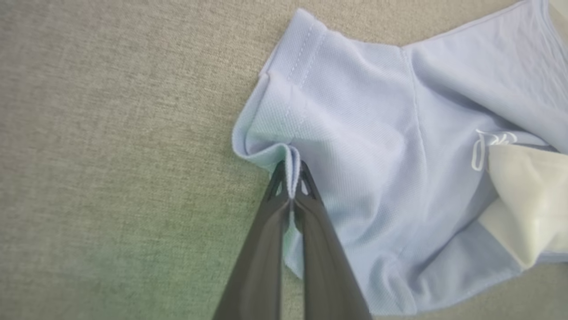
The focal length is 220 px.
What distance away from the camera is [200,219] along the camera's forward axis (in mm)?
102

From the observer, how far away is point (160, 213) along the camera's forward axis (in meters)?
0.097

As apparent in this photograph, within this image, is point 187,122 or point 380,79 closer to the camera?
point 187,122

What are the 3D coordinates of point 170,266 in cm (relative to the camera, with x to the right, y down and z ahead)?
(-5.2, 5.3, 9.7)

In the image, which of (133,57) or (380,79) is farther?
(380,79)

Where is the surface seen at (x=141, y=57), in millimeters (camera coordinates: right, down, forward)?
(-67, -44, 100)

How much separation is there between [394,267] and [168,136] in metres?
0.140

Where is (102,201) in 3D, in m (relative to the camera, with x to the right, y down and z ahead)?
(-0.078, 0.022, 0.091)

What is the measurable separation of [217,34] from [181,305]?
0.439 ft

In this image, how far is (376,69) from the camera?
0.411 ft

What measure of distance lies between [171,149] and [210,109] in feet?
0.086

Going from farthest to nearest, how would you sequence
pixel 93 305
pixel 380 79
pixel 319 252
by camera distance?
pixel 380 79 > pixel 93 305 > pixel 319 252

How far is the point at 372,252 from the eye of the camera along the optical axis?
0.117m

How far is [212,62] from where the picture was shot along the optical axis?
0.109 metres

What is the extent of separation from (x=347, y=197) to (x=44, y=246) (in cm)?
13.4

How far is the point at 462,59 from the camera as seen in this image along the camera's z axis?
150mm

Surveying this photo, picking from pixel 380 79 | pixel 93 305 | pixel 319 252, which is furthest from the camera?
pixel 380 79

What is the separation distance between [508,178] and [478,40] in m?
0.107

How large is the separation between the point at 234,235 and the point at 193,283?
0.093 feet

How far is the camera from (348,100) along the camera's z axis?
0.403 ft

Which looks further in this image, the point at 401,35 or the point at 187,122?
the point at 401,35

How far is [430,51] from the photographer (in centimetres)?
14.1

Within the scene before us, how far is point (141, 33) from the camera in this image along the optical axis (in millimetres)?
101
